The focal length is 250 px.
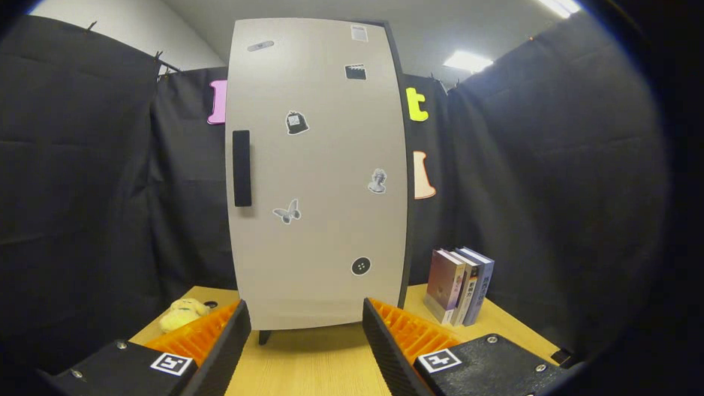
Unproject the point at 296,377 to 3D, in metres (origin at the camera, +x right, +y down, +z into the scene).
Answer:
(-0.097, 0.450, 0.386)

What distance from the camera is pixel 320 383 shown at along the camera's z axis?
372 millimetres

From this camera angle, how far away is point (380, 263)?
451 mm

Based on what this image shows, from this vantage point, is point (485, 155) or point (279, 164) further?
point (485, 155)

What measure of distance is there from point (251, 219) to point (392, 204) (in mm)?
251

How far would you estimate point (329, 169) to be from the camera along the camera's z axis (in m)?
0.405

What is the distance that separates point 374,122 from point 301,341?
2.038ft

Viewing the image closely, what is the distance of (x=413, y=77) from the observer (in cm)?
166.9

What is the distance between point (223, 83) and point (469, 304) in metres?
1.614

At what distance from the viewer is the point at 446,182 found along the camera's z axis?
1.482 metres

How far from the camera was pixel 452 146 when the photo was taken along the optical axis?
1552 millimetres

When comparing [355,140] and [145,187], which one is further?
[145,187]

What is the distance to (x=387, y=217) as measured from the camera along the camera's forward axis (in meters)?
0.451

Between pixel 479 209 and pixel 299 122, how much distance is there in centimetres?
120.3

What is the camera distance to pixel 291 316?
38.9cm

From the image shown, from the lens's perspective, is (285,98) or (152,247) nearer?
(285,98)

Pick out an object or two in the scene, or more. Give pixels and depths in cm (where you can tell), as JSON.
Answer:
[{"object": "cabinet door", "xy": [319, 176], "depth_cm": 40.0}, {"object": "pale wooden desk", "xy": [311, 385]}, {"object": "yellow soft toy", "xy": [183, 313], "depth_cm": 45.1}]

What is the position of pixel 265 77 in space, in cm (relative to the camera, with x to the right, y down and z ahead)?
(-13.9, -23.9, 35.5)
